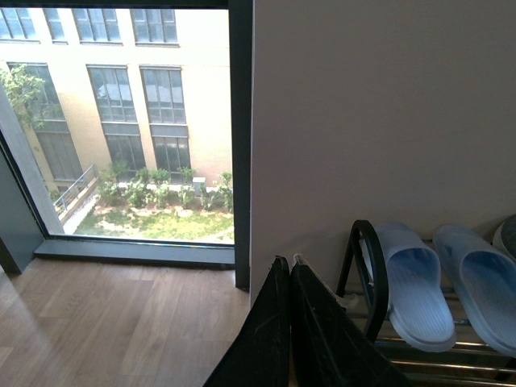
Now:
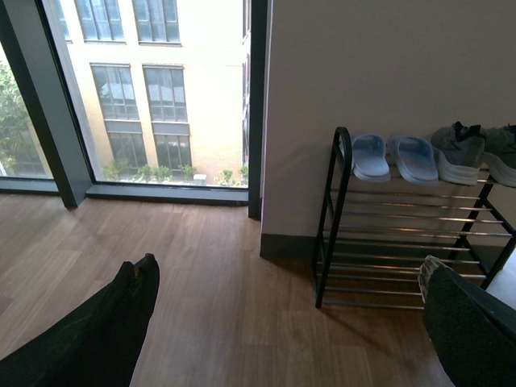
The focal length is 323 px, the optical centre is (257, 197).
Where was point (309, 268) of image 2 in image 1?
hidden
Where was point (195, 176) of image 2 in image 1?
[194, 179]
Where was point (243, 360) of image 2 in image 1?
hidden
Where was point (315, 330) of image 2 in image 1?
hidden
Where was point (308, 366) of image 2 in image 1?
hidden
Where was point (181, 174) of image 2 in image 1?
[180, 177]
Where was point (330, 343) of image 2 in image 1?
hidden
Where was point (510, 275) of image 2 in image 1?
hidden
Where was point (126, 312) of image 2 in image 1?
on the gripper
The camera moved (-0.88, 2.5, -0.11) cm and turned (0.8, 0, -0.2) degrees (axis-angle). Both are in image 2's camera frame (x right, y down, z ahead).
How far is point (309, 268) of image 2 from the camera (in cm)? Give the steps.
Match in image 1: hidden, so can't triangulate
Depth ≈ 109.3 cm
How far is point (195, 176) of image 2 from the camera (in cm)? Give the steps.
Match in image 1: (194, 179)
Lens distortion: small
Corrected for the turn = (194, 179) rotated by (-0.8, 0, 0.2) degrees = (194, 183)
Parallax in y = 183 - 176 = 7 px, too small to triangulate
Depth ≈ 157.2 cm
